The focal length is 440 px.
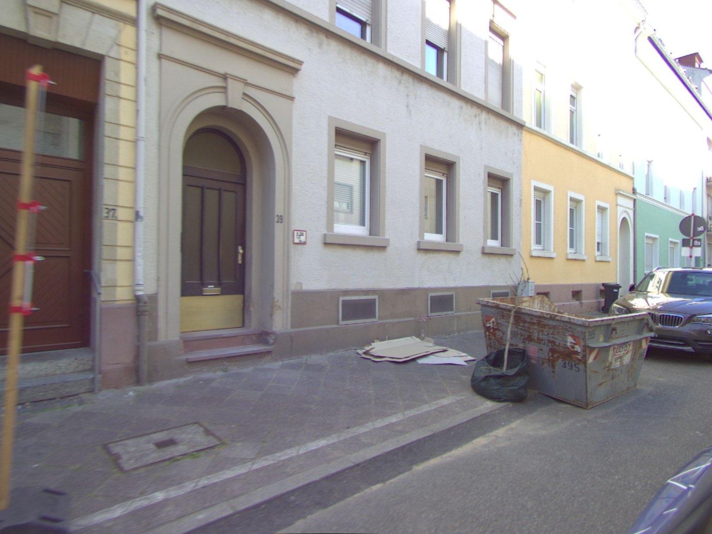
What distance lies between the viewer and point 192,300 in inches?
230

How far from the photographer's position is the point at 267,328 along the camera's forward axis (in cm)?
619

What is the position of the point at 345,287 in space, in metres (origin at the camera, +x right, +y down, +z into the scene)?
(-0.17, 0.31, 7.02)

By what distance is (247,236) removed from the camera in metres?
6.38

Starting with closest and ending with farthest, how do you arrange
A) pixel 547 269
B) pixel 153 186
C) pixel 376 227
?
pixel 153 186 → pixel 376 227 → pixel 547 269

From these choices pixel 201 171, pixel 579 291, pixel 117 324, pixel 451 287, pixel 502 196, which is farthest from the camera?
pixel 579 291

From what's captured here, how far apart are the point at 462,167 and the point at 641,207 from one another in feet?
40.6

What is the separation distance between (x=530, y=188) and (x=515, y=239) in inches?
58.7

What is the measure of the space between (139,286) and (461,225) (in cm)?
663

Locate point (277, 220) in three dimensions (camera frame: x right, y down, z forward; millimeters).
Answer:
(-1110, -621, 6137)

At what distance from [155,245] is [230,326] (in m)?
1.72

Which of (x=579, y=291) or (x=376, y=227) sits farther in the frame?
(x=579, y=291)

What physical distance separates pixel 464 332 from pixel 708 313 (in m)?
3.85

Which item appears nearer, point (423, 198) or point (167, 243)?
point (167, 243)

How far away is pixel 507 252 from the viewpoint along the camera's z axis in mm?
10745

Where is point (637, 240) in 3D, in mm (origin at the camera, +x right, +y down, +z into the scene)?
(10756, -971, 17668)

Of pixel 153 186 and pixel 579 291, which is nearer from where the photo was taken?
pixel 153 186

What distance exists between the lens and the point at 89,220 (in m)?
5.04

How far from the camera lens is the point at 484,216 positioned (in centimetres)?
1002

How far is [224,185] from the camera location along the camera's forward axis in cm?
615

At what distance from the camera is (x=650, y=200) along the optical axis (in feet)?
62.3

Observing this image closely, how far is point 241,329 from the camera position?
6069mm

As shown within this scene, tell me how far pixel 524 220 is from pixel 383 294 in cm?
545
